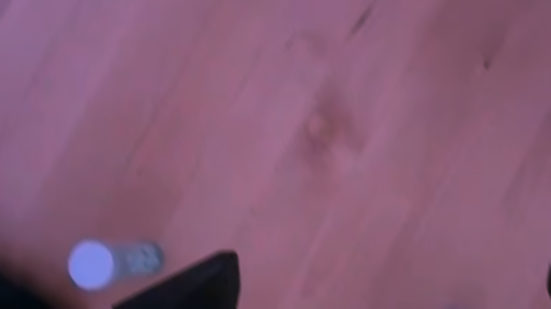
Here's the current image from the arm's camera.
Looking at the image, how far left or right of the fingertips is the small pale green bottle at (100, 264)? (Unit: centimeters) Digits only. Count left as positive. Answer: 14.7
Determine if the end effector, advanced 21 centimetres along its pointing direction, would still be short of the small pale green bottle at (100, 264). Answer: No.
